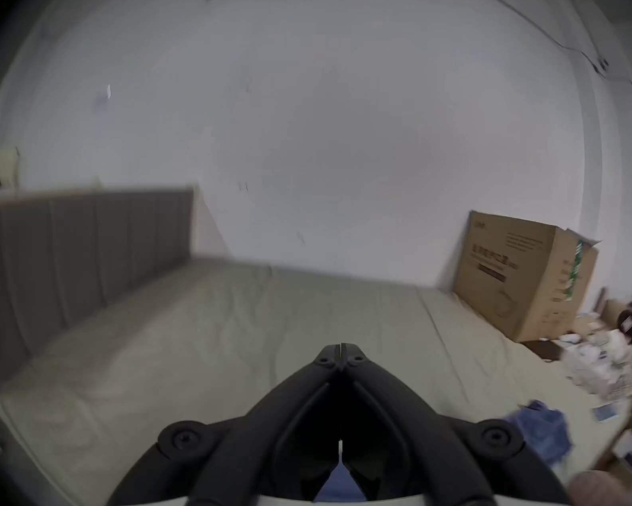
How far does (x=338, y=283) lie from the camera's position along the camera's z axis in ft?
3.401

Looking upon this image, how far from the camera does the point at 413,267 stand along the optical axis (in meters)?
1.176

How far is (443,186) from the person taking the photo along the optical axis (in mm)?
1062

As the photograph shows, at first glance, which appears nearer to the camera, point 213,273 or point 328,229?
point 213,273

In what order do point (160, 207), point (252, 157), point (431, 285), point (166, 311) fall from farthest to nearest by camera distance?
point (431, 285), point (252, 157), point (160, 207), point (166, 311)

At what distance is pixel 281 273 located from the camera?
1.048 m

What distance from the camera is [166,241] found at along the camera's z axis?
2.743 ft

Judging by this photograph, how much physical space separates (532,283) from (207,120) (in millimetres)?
1677

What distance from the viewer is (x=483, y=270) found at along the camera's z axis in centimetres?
92.9

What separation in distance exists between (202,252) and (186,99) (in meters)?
0.860

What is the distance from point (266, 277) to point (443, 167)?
1057 millimetres

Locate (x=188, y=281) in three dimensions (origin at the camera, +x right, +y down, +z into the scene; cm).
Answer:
(-48.8, 10.9, 78.2)

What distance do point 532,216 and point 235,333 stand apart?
1876mm

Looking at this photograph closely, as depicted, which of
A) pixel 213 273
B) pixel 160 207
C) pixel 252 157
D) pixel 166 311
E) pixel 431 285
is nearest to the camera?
pixel 166 311

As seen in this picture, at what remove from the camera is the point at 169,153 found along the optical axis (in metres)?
1.011

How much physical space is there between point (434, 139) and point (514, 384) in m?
1.161

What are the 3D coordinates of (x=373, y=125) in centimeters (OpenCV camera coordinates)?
(27.4, -63.6, 99.2)

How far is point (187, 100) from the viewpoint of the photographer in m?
0.943

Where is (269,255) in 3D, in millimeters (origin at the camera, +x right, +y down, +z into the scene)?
(-241, 15, 1154)

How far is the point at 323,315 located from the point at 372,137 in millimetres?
862

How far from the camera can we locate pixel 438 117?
0.965 metres

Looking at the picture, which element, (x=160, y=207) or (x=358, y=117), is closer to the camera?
(x=160, y=207)
